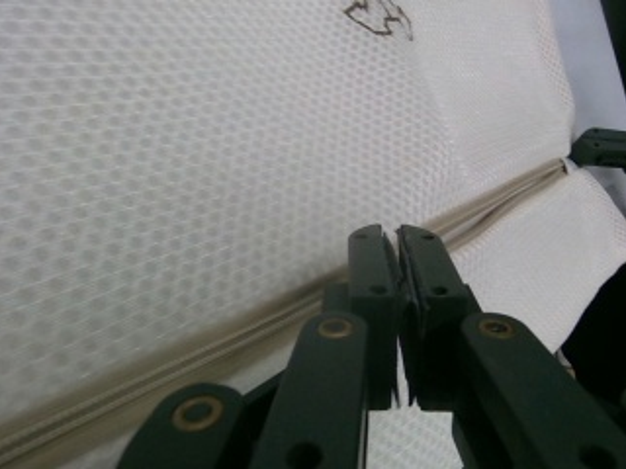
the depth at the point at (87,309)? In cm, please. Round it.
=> 11 centimeters.
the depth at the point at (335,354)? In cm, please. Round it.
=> 7 centimeters.
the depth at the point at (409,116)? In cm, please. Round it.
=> 18 centimeters.
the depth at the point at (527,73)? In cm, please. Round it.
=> 27 centimeters.
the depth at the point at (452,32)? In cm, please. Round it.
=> 22 centimeters.
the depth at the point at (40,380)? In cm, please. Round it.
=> 9 centimeters.
